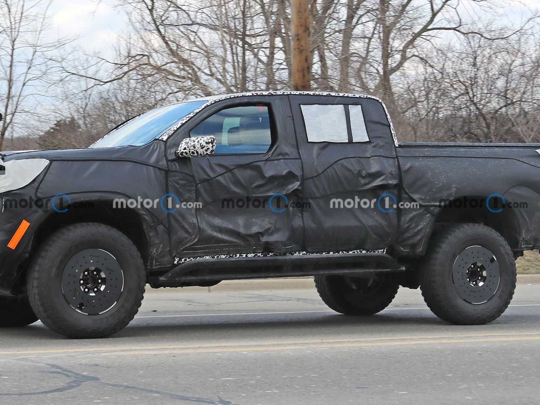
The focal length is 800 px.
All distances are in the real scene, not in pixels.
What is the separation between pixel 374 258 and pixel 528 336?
1.51 meters

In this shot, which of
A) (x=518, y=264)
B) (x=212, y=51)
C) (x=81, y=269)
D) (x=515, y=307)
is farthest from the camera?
(x=212, y=51)

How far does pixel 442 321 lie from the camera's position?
8.20 m

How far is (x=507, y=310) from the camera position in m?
9.41

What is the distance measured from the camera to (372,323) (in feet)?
26.8

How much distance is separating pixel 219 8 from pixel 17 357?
13.2 m

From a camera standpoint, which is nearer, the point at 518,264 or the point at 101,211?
the point at 101,211

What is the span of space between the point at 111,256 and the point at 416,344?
8.52 ft

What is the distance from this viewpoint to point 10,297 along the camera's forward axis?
737cm

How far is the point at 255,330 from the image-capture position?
24.6 ft

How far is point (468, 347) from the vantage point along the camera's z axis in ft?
21.2

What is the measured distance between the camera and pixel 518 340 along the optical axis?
683 centimetres

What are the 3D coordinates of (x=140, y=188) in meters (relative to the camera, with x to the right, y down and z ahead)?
(-1.07, -0.12, 6.53)

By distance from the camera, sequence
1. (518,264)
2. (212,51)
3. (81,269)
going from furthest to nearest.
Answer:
(212,51)
(518,264)
(81,269)

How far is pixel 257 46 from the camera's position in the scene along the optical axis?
1844 centimetres

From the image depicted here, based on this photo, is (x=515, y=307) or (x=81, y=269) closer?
(x=81, y=269)

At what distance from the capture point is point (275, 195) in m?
7.02

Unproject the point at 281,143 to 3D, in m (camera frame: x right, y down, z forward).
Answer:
(0.10, -0.53, 7.20)

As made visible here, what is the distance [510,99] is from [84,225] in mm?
15648

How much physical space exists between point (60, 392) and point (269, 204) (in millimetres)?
2870

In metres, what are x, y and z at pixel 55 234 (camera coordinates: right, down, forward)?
(-1.70, 0.26, 6.26)

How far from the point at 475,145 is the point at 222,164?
2688mm

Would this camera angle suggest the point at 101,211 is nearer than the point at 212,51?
Yes
